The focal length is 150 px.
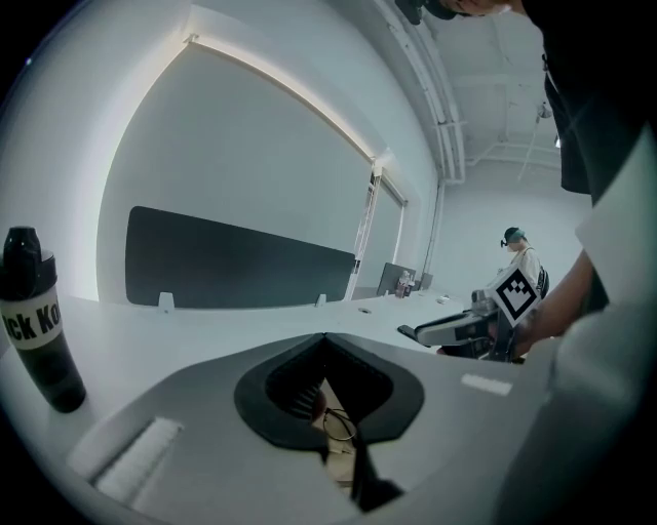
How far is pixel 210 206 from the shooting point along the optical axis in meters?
0.448

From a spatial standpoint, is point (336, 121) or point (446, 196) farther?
point (446, 196)

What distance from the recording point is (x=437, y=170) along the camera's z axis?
2.237 metres

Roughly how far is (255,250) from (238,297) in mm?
149

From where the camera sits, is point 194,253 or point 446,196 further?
point 446,196

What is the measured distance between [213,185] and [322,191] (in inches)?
20.27

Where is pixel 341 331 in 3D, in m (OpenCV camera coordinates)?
(0.046, 0.231, 0.476)

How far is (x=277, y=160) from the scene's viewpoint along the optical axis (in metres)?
0.573

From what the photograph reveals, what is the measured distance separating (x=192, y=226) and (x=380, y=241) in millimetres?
1350

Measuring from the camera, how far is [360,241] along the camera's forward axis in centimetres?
117.4

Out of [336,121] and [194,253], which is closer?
[194,253]

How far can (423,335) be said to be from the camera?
0.199 metres

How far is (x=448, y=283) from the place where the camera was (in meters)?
2.301

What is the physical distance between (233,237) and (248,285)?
0.148 meters

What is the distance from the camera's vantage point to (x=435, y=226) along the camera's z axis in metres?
2.358

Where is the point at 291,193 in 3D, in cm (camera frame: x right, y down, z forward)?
(-16.2, -30.4, 65.3)

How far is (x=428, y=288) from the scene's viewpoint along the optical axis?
2.302 m

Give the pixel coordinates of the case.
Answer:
(331,411)
